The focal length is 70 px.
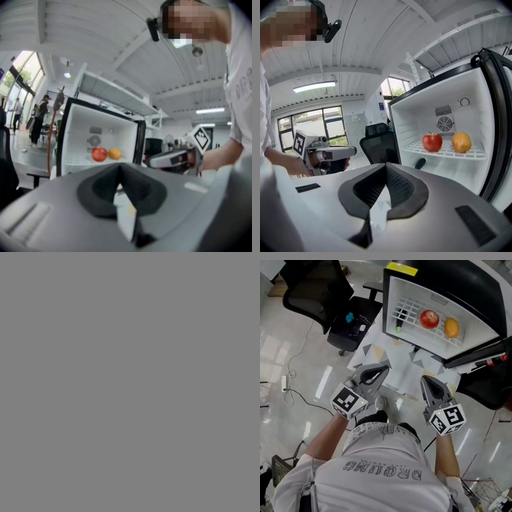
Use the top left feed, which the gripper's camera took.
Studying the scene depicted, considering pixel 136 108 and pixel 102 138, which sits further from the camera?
pixel 136 108

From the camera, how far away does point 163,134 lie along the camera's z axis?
16.433 ft

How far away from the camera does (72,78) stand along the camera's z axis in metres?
3.544

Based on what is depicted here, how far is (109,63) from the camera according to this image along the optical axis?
147.1 centimetres

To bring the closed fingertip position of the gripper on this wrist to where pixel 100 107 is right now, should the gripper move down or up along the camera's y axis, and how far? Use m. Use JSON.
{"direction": "up", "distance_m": 0.137}

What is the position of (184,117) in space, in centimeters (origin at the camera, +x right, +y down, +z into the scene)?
(360.1, -52.8, 403.9)

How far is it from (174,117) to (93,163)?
490.9 centimetres

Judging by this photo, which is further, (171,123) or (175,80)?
(171,123)

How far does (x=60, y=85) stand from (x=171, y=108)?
7456 millimetres

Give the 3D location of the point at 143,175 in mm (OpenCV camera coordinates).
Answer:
(18, 51, 67)

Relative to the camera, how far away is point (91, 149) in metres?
0.464

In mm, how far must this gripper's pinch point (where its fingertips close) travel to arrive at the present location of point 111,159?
329

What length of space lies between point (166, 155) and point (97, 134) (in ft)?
1.489

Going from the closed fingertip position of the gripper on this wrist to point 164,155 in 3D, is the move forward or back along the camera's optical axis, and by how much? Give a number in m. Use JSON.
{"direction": "forward", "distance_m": 0.057}

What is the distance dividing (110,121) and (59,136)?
0.972 ft

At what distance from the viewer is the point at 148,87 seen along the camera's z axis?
94.57 inches

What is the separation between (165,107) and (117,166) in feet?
12.725

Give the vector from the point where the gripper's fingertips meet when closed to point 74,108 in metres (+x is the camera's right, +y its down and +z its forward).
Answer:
(-0.202, -0.125, 0.145)

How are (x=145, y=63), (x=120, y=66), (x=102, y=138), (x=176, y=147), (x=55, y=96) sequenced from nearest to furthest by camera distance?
(x=176, y=147) < (x=102, y=138) < (x=145, y=63) < (x=120, y=66) < (x=55, y=96)

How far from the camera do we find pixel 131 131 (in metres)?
0.479

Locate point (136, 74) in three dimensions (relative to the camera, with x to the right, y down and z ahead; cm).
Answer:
(33.0, -147.5, 190.9)

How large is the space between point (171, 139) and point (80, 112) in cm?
307.3

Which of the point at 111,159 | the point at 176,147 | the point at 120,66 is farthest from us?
the point at 120,66

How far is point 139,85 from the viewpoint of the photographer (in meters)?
2.096

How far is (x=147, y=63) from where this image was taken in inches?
58.43

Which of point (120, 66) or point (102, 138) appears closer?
point (102, 138)

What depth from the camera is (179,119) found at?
4.335 metres
